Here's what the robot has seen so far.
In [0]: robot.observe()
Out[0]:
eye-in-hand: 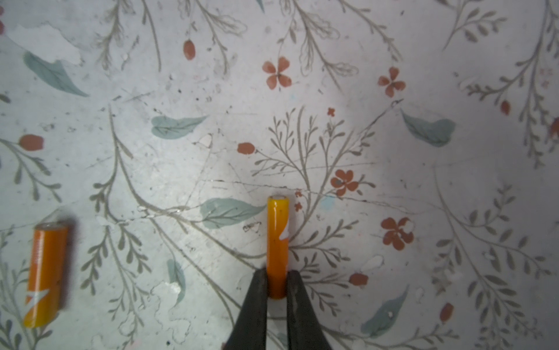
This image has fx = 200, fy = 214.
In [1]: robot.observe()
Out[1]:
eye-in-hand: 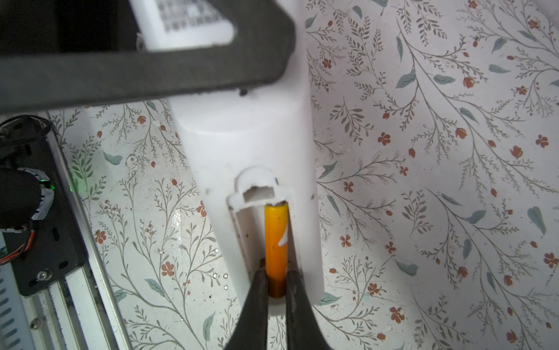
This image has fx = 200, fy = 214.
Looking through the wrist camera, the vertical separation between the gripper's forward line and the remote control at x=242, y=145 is 7 cm up.
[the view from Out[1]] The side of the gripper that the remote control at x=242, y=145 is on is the left.
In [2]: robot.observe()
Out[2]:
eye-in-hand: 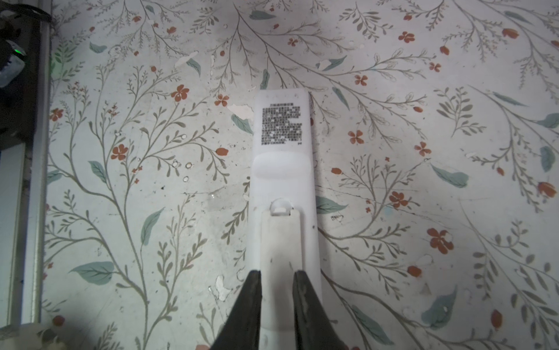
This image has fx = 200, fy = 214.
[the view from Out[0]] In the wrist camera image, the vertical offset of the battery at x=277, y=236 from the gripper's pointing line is 2 cm up.
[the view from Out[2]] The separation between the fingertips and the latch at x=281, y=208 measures 5 cm.
